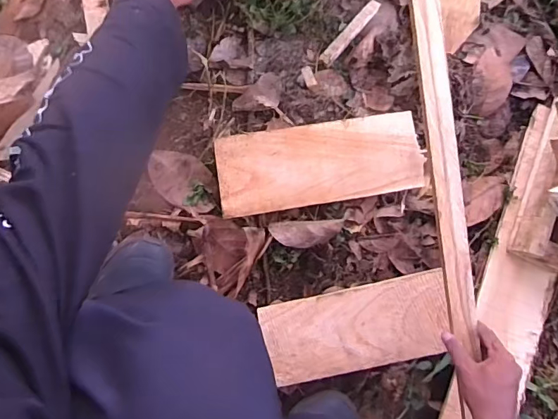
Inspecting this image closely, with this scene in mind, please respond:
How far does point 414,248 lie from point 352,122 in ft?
0.725

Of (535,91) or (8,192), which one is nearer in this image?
(8,192)

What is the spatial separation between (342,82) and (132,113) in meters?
0.380

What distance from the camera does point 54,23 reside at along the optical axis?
62.8 cm

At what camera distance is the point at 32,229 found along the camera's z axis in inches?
10.75

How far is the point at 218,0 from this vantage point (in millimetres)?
647

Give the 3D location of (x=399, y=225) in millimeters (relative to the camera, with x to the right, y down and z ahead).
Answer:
(185, 25, 681)

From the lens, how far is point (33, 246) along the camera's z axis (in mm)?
266

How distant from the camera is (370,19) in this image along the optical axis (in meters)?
0.672

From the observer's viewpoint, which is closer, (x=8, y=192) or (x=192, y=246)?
(x=8, y=192)

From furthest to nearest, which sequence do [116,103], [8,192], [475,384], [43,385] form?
[475,384] → [116,103] → [8,192] → [43,385]

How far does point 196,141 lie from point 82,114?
0.320m

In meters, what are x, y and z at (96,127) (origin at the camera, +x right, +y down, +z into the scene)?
(-0.145, -0.066, 0.348)

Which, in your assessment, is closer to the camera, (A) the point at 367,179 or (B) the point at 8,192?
(B) the point at 8,192

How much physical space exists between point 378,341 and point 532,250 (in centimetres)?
26.3

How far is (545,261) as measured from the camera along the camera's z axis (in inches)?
25.94

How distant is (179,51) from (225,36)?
0.586 feet

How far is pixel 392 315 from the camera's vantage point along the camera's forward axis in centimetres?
65.8

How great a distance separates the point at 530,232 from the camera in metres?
0.656

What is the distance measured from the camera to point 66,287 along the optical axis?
0.264 meters

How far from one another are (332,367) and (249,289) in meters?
0.171

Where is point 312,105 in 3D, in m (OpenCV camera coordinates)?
(0.051, -0.159, 0.671)

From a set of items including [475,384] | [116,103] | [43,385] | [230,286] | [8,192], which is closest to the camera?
[43,385]
